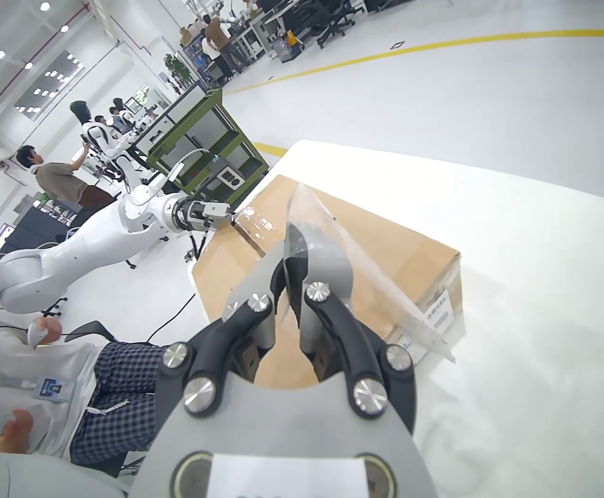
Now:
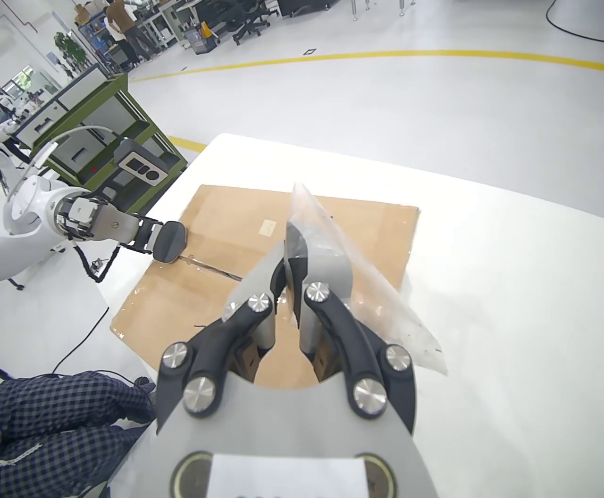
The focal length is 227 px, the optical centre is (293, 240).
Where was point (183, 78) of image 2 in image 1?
[269, 87]
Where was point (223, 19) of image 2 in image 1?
[308, 25]
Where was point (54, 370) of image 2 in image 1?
[149, 339]
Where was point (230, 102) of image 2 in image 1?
[311, 106]
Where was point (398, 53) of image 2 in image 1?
[500, 36]
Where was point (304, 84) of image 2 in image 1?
[387, 81]
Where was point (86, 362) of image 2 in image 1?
[174, 335]
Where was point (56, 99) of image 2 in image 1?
[166, 114]
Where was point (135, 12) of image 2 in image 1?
[229, 29]
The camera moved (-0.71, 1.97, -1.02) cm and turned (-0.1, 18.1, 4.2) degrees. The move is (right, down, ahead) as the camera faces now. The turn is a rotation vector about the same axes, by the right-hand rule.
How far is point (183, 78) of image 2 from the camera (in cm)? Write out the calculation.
In image 1: (269, 87)
Lens distortion: too large to triangulate
Estimated depth ≈ 329.6 cm
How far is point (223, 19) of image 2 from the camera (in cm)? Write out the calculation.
In image 1: (308, 25)
Lens distortion: too large to triangulate
Estimated depth ≈ 335.7 cm
